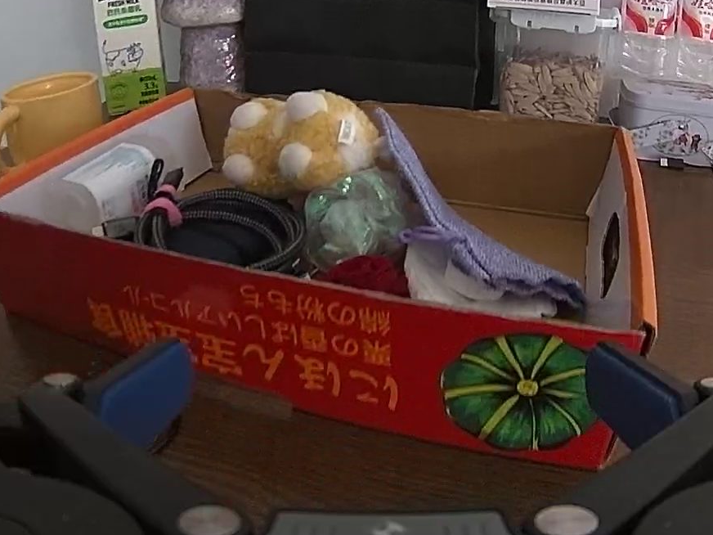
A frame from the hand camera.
After a horizontal flip (left swapped with right), which half of the image would the part of the purple woven cloth located at x=482, y=258 be in, right or left?
left

If the gripper drifted off the yellow plush toy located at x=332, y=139 and ended up over the yellow mug, which way did it drift, right or left?
left

From the camera's spot, on which side of the yellow mug should I tell someone to look for the yellow plush toy, right or left?
right

Which thirds line would the purple woven cloth located at x=482, y=258 have to cross the centre of the frame to reach: right or left?
left

